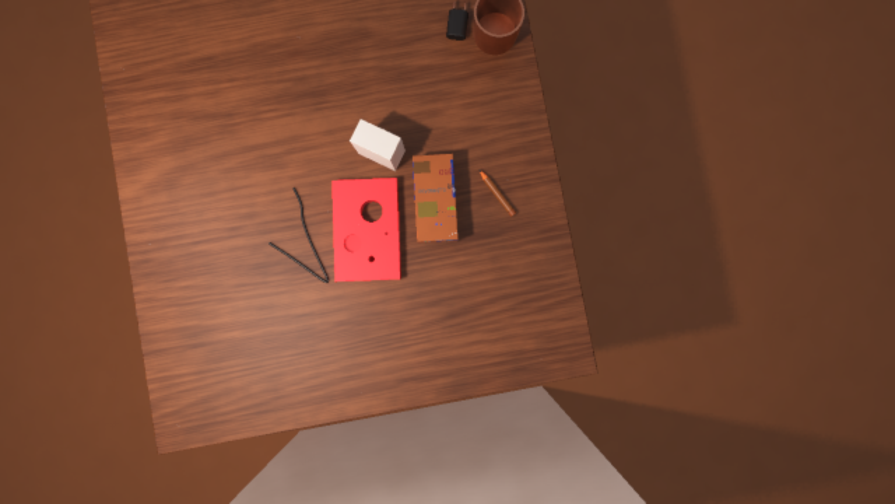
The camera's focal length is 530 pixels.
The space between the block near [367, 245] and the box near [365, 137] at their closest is 15 millimeters.
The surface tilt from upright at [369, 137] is 90°.
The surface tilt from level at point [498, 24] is 0°.
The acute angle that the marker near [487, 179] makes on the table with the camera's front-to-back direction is 37°.
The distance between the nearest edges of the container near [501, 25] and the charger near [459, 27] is 11 millimeters.
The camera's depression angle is 87°.
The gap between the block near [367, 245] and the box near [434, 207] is 29 millimeters.
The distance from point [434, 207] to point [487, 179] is 107 millimeters.
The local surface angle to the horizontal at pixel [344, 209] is 0°.
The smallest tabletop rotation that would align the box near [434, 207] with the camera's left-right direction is 86°.
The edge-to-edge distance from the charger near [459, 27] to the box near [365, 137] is 205 millimeters.
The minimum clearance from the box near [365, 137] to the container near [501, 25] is 215 millimeters.
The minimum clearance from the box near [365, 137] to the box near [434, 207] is 21 millimeters.
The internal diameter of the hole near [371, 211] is 37 millimeters.
